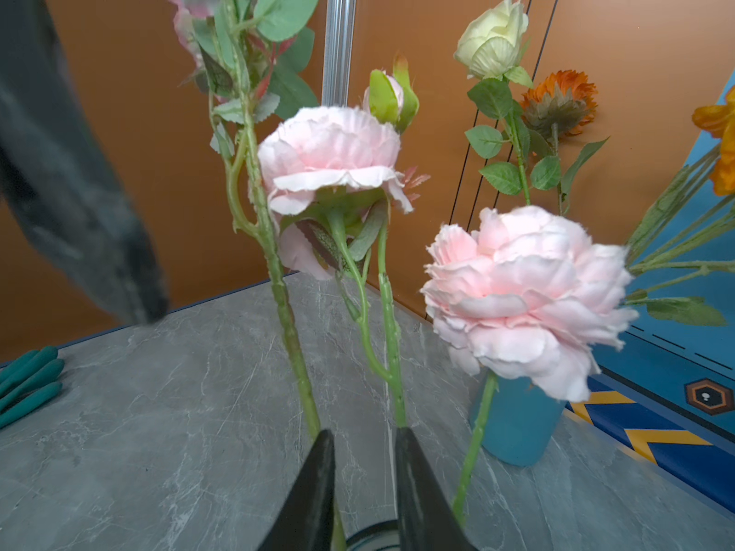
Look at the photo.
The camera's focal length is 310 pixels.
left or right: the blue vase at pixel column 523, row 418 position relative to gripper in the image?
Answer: Right
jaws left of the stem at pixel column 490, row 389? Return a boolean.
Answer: True
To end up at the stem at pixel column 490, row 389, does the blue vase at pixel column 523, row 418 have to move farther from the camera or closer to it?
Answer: Closer
